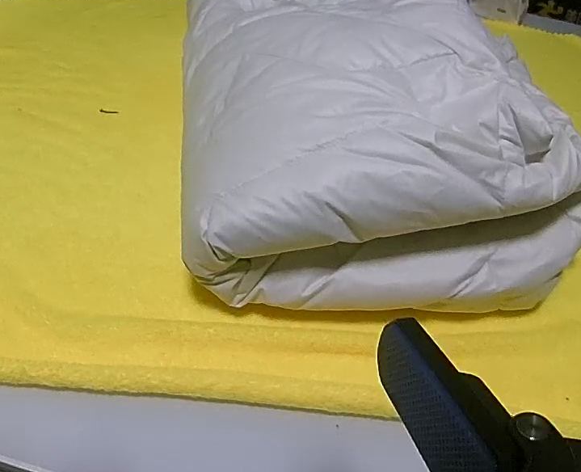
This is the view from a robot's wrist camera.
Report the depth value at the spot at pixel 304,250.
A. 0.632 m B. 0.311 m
B. 0.311 m
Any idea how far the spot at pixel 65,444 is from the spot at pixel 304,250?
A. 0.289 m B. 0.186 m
B. 0.186 m
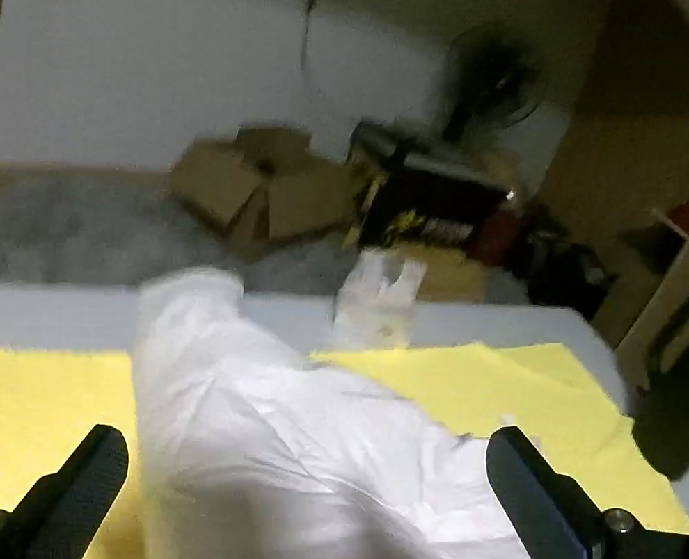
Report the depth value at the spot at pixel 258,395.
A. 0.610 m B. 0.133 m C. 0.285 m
C. 0.285 m
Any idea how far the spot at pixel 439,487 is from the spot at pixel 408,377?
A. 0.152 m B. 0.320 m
A. 0.152 m
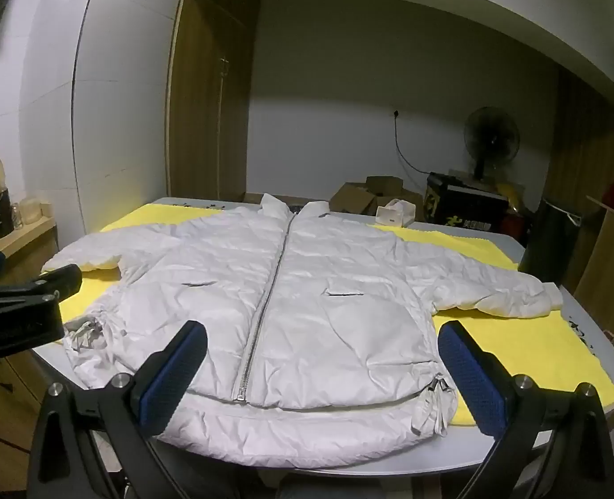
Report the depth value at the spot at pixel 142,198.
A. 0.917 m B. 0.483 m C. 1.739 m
A. 0.917 m
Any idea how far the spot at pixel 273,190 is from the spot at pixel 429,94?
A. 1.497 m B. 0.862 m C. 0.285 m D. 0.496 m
A. 1.497 m
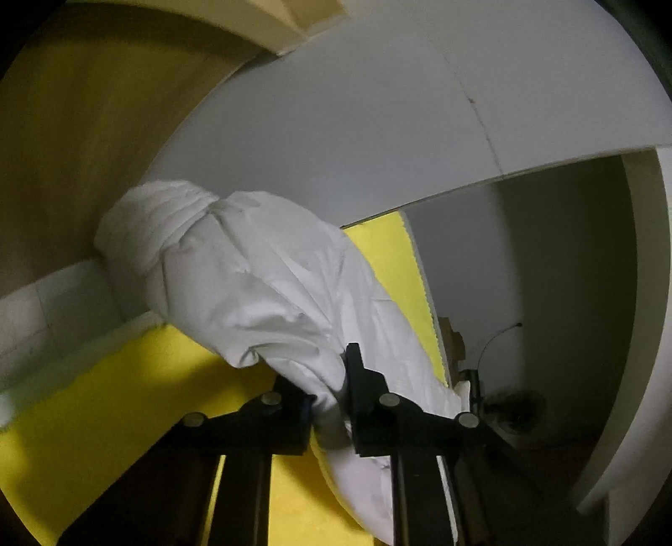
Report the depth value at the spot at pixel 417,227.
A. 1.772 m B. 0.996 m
A. 1.772 m
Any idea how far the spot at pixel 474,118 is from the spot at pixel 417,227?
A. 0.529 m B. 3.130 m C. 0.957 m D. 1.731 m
D. 1.731 m
